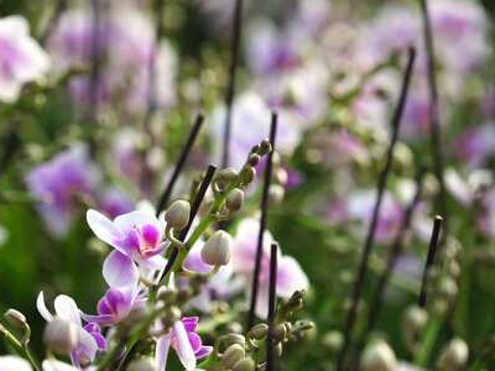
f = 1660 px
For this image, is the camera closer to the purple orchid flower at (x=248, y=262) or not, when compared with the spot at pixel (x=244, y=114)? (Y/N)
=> Y
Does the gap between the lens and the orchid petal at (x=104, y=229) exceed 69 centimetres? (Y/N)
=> Y
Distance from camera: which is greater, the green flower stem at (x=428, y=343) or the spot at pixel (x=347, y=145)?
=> spot at pixel (x=347, y=145)
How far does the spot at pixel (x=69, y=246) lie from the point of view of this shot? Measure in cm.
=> 148.4
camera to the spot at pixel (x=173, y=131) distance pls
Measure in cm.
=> 144.6
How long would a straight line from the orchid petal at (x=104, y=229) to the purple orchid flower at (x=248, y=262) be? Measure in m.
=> 0.175
